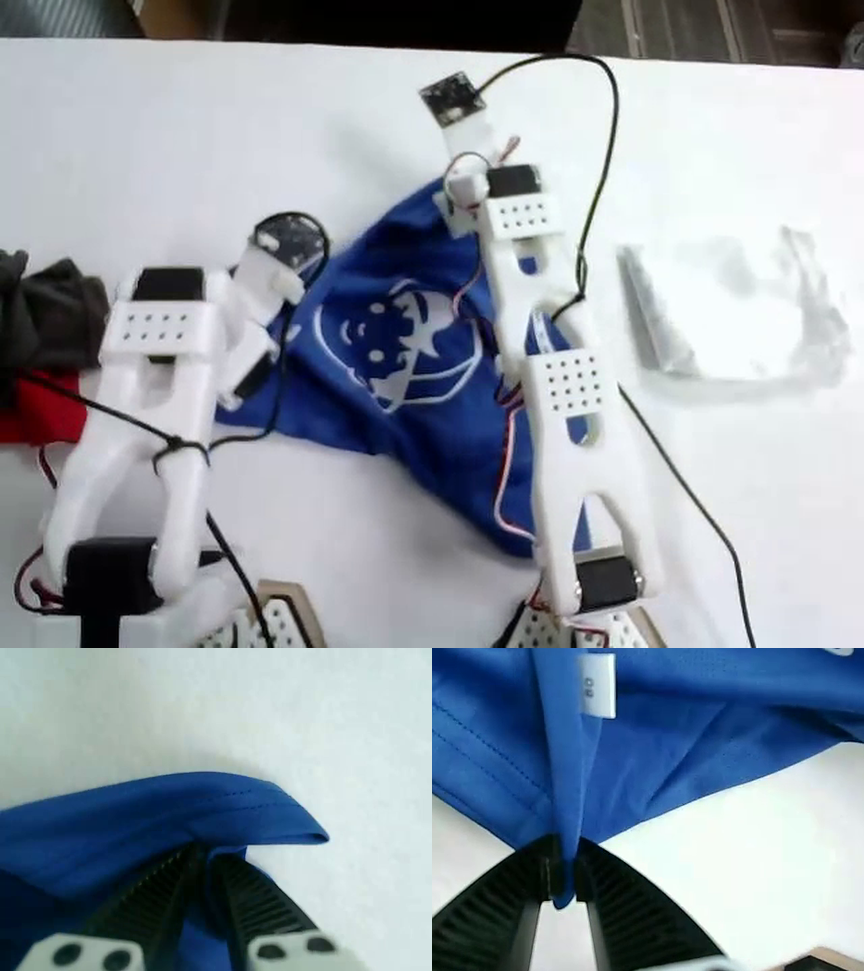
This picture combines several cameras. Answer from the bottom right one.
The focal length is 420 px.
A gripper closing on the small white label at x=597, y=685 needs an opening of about 0.4 in.
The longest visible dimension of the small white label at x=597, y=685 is 0.8 in.
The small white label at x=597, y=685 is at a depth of 5.5 in.
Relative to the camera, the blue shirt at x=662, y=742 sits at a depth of 6.2 in.
